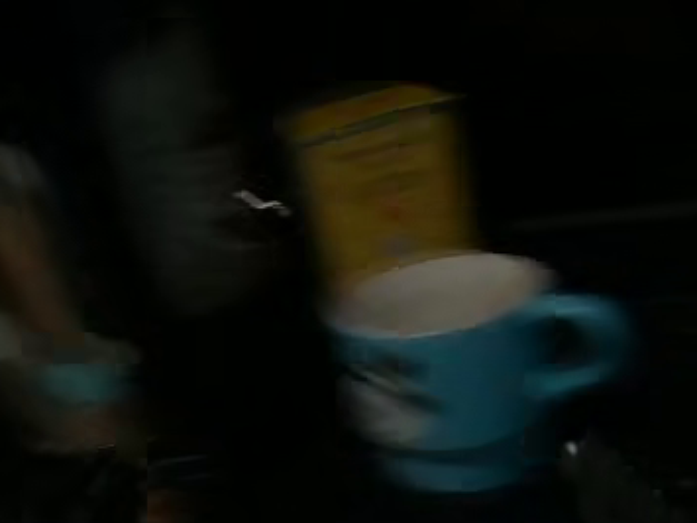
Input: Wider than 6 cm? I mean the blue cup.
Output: Yes.
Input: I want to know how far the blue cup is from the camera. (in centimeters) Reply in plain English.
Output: Along the camera's viewing axis, the blue cup is 31.3 cm out.
